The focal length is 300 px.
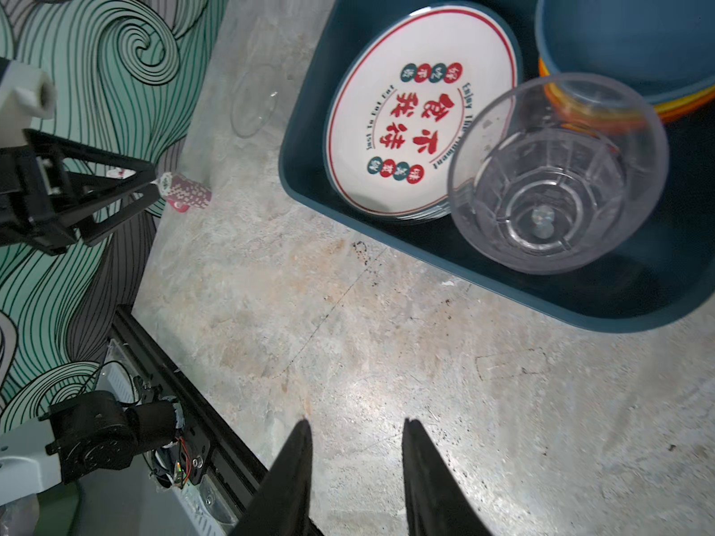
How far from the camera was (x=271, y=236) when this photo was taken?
0.431 metres

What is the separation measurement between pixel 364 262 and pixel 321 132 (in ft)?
0.505

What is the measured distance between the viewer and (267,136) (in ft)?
1.522

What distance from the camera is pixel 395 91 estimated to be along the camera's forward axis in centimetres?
31.7

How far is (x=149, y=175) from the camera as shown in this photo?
26.5cm

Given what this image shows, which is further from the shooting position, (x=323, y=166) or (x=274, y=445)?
(x=274, y=445)

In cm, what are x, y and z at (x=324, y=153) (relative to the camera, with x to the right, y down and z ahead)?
(-3.6, -12.0, 33.5)

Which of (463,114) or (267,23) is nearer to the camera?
(463,114)

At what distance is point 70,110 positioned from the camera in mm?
497

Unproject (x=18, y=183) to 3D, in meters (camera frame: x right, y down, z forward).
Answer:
(-0.236, -0.055, 0.208)

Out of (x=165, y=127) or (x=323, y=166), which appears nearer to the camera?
(x=323, y=166)

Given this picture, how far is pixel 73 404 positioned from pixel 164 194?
0.288m

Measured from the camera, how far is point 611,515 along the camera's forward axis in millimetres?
215

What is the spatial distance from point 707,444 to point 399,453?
0.220m

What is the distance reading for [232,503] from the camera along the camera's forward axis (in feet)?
1.316

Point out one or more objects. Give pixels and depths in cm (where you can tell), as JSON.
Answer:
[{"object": "small pink toy", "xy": [184, 193], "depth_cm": 48.3}, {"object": "clear ribbed tumbler", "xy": [557, 171]}]

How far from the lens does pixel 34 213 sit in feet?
0.698
